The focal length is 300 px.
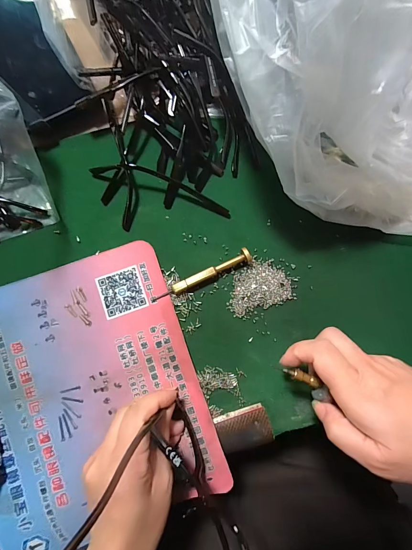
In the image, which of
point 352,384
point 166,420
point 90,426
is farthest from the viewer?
point 90,426

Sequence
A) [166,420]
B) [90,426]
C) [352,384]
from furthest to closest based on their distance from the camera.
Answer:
1. [90,426]
2. [166,420]
3. [352,384]

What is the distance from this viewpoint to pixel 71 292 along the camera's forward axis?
0.877 feet

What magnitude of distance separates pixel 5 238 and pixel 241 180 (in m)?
0.23

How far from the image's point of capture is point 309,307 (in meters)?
0.27

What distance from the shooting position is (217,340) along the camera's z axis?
0.27 meters

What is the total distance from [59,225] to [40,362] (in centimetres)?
12.3

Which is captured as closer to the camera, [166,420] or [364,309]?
[166,420]

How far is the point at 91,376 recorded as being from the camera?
0.852 ft

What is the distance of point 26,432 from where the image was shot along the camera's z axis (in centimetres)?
25.5

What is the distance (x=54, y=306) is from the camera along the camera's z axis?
0.873ft

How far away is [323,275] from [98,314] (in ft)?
0.69

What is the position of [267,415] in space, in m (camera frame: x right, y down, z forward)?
(0.054, 0.125, 0.263)

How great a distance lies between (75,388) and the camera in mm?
260

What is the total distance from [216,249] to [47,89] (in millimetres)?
203

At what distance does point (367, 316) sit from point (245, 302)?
4.47 inches

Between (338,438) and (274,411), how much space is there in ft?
0.25

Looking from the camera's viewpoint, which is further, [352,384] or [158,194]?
[158,194]

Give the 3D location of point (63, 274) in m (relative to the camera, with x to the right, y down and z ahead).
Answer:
(-0.130, 0.000, 0.269)

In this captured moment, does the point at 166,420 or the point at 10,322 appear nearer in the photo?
the point at 166,420

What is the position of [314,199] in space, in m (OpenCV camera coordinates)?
(0.081, -0.057, 0.222)

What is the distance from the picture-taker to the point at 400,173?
222 mm

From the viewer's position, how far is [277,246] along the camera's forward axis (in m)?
0.28
